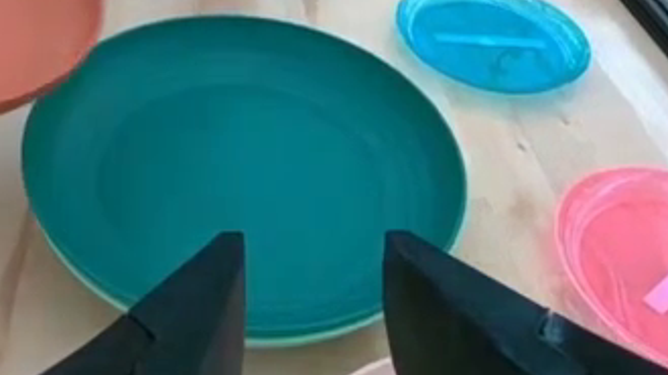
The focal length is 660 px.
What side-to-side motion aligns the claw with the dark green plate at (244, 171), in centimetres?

Left by 1.2 centimetres

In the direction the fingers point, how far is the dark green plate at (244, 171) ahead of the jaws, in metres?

Roughly 0.267 metres

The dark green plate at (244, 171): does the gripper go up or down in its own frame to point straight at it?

Down

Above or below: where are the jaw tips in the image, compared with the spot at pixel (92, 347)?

Above

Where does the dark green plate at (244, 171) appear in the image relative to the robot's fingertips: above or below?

Above

